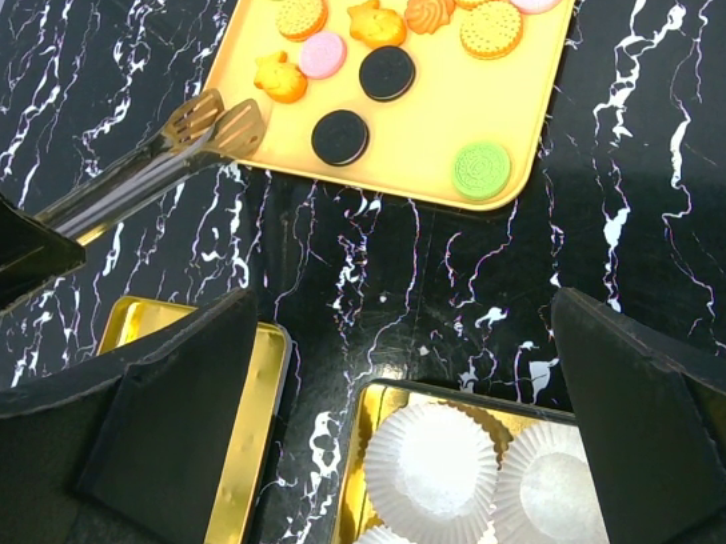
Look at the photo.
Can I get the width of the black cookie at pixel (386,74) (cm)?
4.7 cm
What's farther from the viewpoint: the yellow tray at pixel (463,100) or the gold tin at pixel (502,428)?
the yellow tray
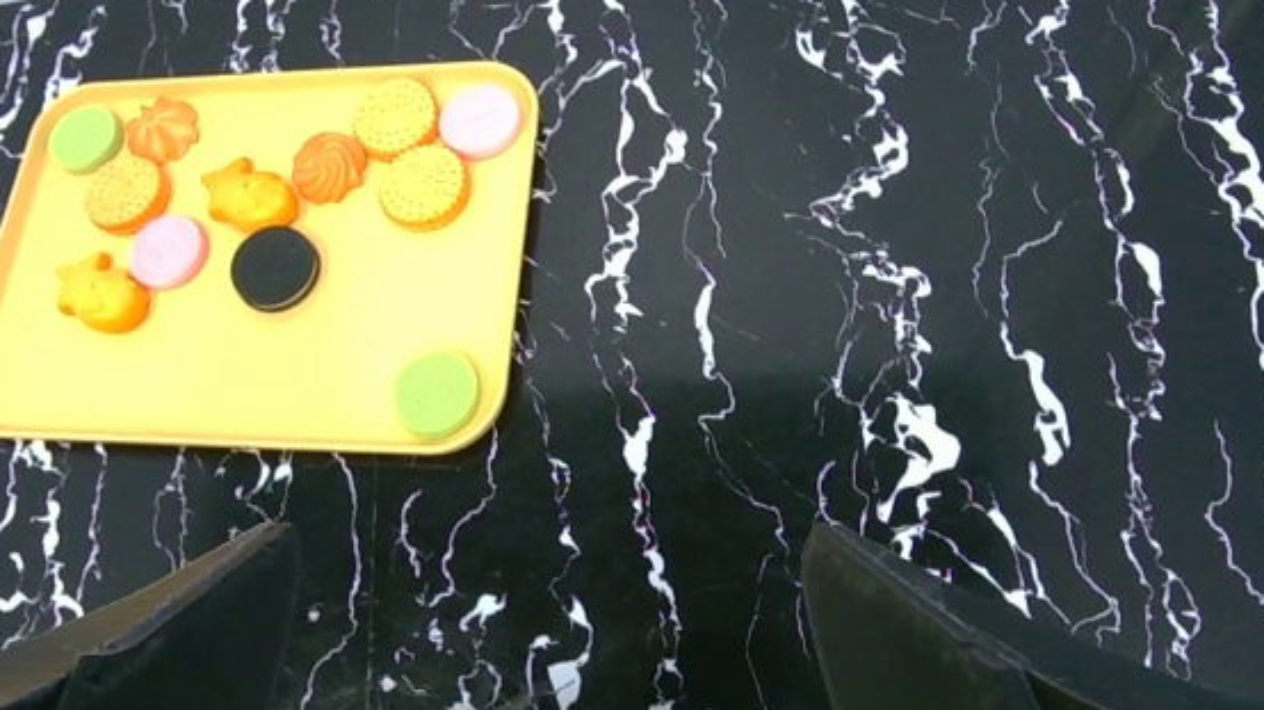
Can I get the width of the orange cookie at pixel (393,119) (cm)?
4.6 cm
